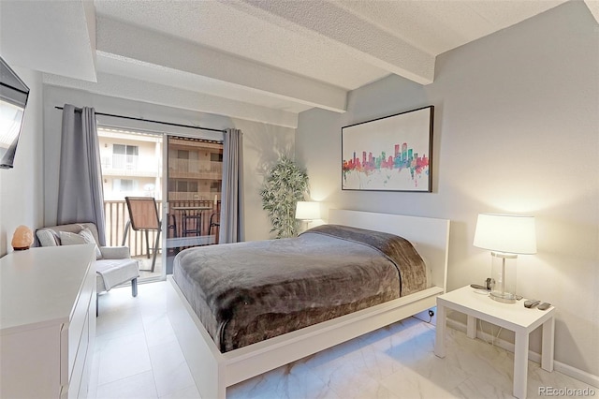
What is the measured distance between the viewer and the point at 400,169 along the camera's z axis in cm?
314

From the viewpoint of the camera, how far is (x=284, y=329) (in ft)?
5.79

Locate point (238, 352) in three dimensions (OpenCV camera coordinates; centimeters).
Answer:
(-34, 86, 155)

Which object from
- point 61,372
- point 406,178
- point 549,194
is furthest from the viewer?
point 406,178

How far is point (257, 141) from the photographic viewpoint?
15.3ft

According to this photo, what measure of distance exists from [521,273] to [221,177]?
381 centimetres

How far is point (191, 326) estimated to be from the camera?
74.4 inches

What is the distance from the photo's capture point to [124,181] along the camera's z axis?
561 centimetres

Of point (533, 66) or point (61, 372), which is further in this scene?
point (533, 66)

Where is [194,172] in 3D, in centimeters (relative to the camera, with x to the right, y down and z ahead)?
(-159, -40, 419)

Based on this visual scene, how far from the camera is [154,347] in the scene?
88.9 inches

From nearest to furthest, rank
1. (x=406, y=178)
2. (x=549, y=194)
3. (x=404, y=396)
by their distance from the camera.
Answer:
(x=404, y=396) < (x=549, y=194) < (x=406, y=178)

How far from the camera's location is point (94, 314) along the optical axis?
2.14 m

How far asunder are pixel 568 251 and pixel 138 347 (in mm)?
3381

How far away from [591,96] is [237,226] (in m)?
3.96

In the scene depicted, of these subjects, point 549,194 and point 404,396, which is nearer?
point 404,396

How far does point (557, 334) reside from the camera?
207 centimetres

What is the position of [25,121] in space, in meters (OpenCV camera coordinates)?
(-2.37, -0.68, 2.40)

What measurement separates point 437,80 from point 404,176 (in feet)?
3.35

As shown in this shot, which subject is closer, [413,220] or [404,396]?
[404,396]

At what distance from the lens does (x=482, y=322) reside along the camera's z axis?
249cm

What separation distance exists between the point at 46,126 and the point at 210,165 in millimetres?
1903

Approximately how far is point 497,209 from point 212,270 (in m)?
2.42
